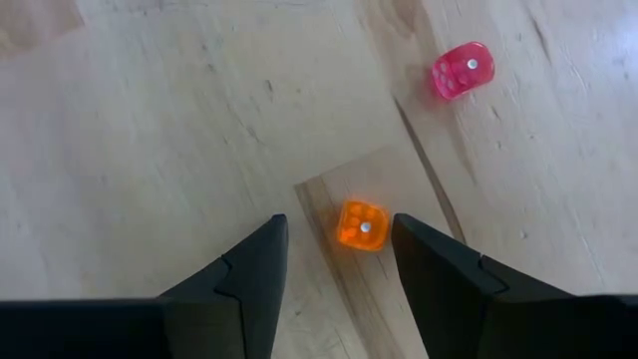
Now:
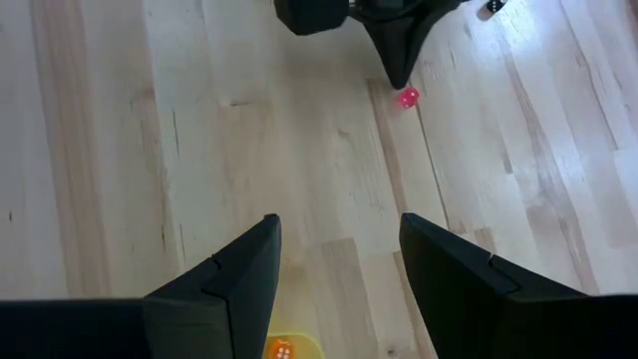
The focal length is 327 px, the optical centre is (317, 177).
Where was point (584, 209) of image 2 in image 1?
out of view
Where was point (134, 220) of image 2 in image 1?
out of view
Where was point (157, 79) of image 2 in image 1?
out of view
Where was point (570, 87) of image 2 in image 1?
out of view
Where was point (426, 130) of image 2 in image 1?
hidden
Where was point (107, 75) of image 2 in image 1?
out of view
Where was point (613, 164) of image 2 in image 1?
out of view
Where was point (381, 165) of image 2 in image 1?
out of view
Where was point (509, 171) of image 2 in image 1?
out of view
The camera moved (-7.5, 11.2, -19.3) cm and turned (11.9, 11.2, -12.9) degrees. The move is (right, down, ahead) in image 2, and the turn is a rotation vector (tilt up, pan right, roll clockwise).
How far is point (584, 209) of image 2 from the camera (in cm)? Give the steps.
Match in image 1: out of view, so can't triangulate
Depth ≈ 32.5 cm
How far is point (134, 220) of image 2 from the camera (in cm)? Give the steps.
Match in image 1: out of view, so can't triangulate
Depth ≈ 23.1 cm
